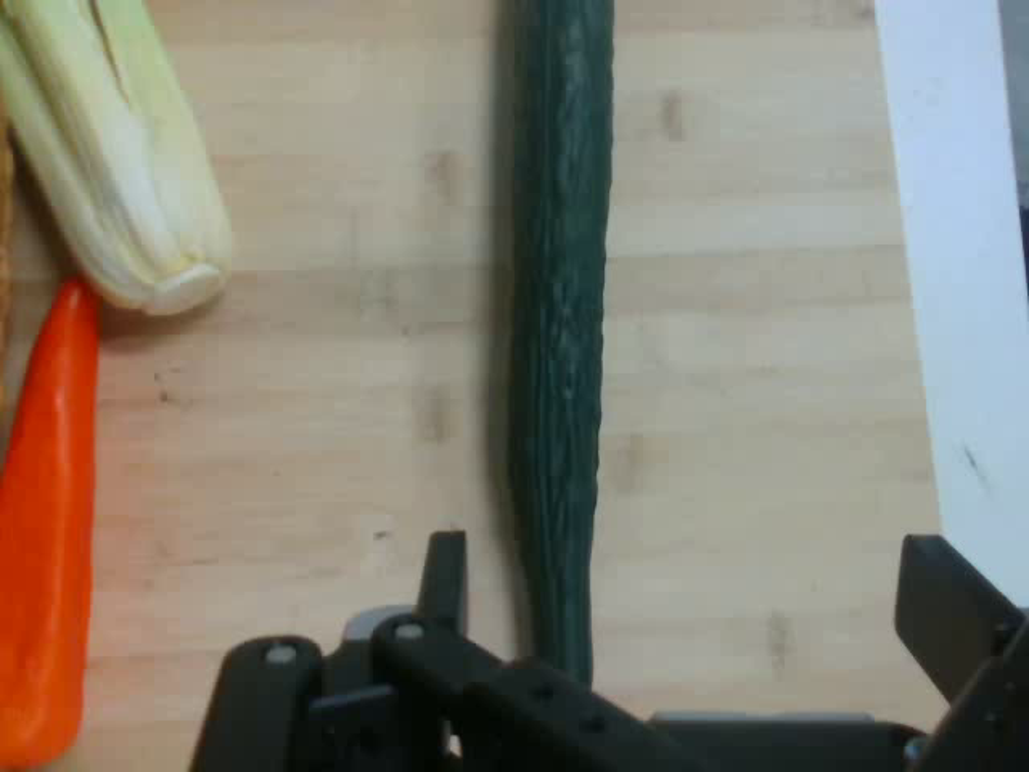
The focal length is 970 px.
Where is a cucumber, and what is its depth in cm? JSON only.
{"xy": [563, 153], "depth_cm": 35.5}
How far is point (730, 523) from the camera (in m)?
0.38
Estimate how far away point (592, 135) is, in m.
0.36
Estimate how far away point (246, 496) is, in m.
0.37
